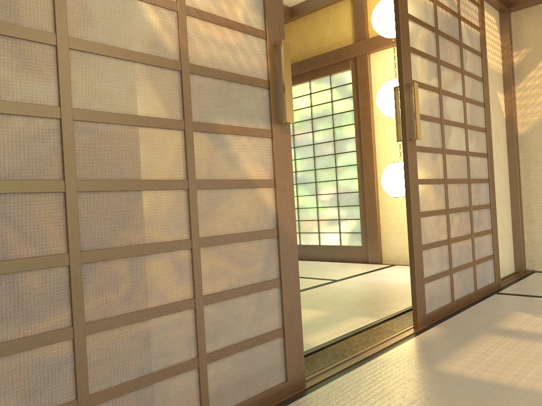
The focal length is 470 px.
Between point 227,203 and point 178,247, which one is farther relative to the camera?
point 227,203

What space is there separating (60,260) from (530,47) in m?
4.16

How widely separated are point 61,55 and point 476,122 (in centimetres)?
284

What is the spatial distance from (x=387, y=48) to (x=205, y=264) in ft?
13.3

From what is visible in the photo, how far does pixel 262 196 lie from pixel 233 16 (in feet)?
2.06

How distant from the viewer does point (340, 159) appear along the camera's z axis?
5302 millimetres

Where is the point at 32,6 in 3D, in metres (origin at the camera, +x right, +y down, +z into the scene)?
(-0.57, -0.47, 1.12)

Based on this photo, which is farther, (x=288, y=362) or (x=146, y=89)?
(x=288, y=362)

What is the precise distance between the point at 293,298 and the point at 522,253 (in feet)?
9.90

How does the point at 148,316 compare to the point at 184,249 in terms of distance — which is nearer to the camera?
the point at 148,316

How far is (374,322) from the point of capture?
261 cm

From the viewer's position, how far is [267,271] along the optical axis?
5.47 feet

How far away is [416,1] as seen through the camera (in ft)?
8.66

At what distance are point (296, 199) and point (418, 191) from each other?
3283 mm

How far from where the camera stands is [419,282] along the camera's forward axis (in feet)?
8.16

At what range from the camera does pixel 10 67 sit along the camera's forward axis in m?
1.08

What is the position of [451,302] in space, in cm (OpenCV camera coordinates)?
(107, 59, 278)

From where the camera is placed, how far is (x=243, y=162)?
1.61 m

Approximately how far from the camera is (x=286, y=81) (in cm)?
170

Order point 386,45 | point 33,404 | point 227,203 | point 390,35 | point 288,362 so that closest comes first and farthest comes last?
point 33,404 < point 227,203 < point 288,362 < point 390,35 < point 386,45

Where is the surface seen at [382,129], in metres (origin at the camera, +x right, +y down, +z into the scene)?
(1.17, -0.77, 4.90)

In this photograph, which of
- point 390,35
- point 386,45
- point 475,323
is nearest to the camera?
point 475,323

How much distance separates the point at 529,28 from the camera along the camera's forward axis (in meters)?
3.96
